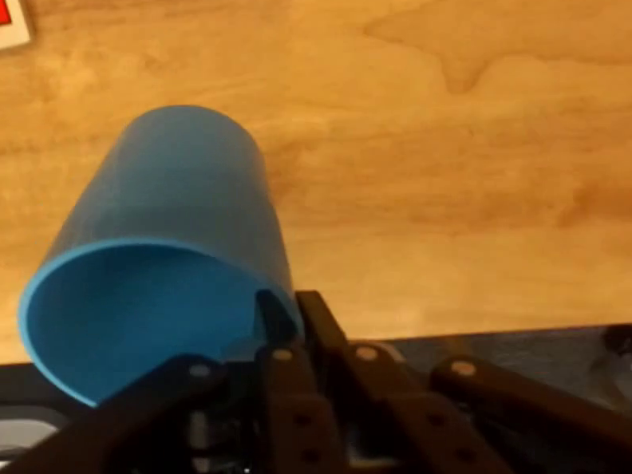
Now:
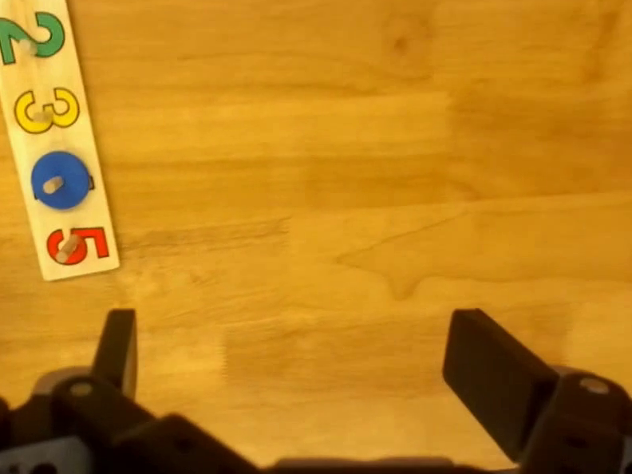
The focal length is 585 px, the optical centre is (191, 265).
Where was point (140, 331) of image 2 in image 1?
[77, 142]
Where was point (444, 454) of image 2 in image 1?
[494, 311]
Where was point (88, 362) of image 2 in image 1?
[11, 187]
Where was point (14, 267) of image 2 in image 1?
out of view
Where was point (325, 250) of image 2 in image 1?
[348, 12]
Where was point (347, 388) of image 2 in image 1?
[367, 222]
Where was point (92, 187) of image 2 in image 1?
out of view
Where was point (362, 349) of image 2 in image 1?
[393, 169]
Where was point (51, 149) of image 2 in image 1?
out of view
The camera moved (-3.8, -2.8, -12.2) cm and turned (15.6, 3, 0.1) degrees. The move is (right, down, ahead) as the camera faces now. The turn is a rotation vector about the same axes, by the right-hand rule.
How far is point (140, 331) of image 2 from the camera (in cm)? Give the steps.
Match in image 1: (77, 142)
Lens distortion: small
Corrected for the turn = (77, 142) rotated by (-15.6, -3, -0.1) degrees = (47, 303)
Disparity in x = 47 − 140 = -93 px
Pixels from centre = 47 − 191 = -144 px
Depth = (focal length × move right − pixels from centre × move ahead) / disparity = (585 × (-3.8) − (-144) × (-12.2)) / (-93) = (-2223 − 1756.8) / (-93) = -3979.8 / (-93) = 42.8 cm
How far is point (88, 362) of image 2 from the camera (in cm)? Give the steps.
Match in image 1: (11, 187)
Lens distortion: small
Corrected for the turn = (11, 187) rotated by (-15.6, -3, -0.1) degrees = (-23, 348)
Disparity in x = -23 − 88 = -111 px
Pixels from centre = -23 − 191 = -214 px
Depth = (focal length × move right − pixels from centre × move ahead) / disparity = (585 × (-3.8) − (-214) × (-12.2)) / (-111) = (-2223 − 2610.8) / (-111) = -4833.8 / (-111) = 43.5 cm
